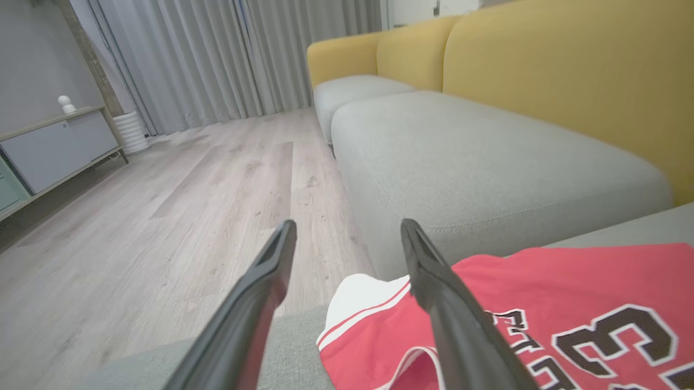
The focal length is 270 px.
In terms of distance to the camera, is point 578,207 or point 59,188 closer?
point 578,207

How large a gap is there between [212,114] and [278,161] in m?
1.993

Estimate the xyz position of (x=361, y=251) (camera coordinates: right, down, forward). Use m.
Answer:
(0.050, 0.150, 0.892)

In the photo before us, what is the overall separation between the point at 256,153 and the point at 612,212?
1953 mm

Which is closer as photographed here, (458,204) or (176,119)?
(458,204)

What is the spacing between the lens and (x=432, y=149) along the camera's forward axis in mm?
612

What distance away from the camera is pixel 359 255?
87.9 cm

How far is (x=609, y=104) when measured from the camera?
1.949 feet

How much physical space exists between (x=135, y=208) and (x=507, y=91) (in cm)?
184.9

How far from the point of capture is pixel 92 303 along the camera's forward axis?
849 millimetres

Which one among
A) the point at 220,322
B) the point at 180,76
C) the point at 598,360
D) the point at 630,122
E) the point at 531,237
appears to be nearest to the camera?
the point at 220,322

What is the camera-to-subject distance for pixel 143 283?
903 millimetres

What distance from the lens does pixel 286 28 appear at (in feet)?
9.433

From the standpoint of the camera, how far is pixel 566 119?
711 millimetres

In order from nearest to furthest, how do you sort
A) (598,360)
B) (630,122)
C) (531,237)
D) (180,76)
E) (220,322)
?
(220,322), (598,360), (531,237), (630,122), (180,76)

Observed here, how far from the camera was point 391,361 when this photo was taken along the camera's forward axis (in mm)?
215

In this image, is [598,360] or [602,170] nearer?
[598,360]

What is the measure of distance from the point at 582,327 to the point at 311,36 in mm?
3455

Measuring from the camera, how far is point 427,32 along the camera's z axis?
1408 mm

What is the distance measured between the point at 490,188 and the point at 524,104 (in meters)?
0.597

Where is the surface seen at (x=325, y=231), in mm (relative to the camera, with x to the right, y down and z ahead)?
(-81, 94, 1023)

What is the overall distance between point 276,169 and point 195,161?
32.36 inches

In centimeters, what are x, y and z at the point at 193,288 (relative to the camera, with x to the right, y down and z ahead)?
(-49.5, 26.6, 84.9)
